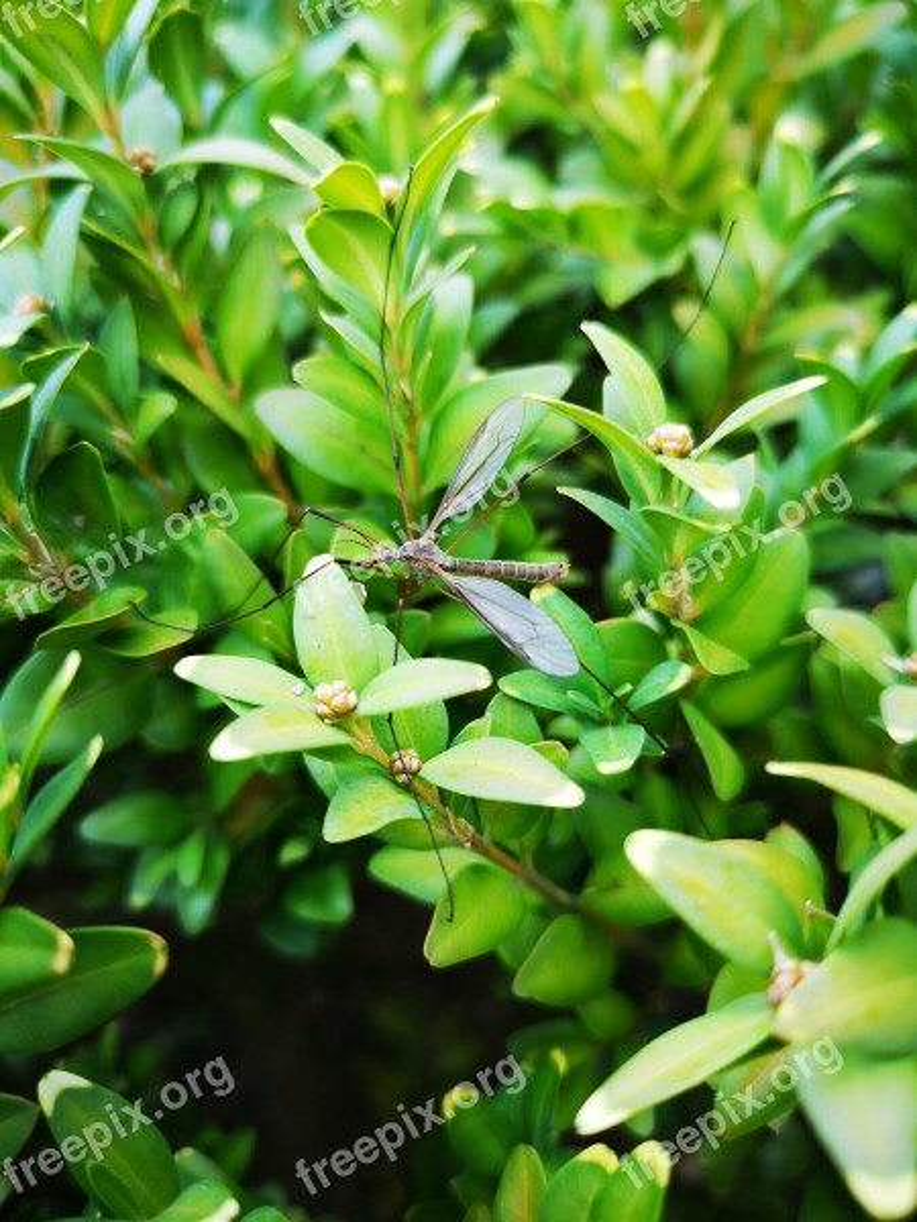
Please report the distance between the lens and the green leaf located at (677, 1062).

12.7 cm

